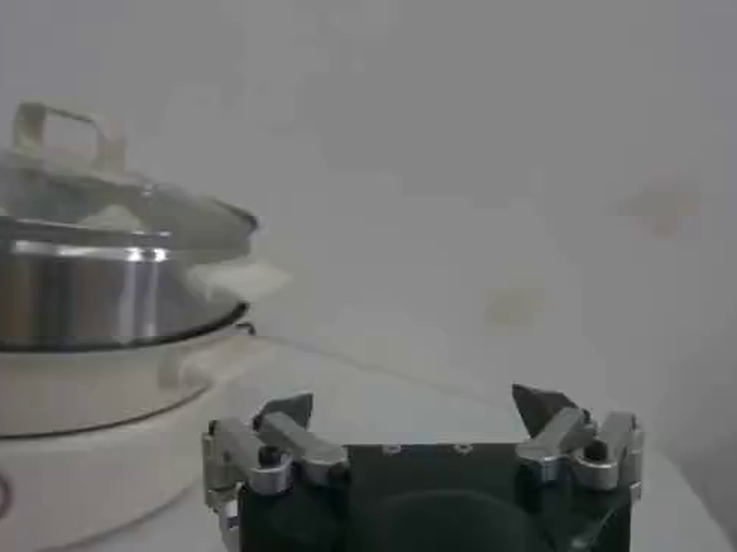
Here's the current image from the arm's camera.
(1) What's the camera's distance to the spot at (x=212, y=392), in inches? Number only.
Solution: 15.6
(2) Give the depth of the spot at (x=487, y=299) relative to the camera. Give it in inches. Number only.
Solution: 26.6
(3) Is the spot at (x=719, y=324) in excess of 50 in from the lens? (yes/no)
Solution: No.
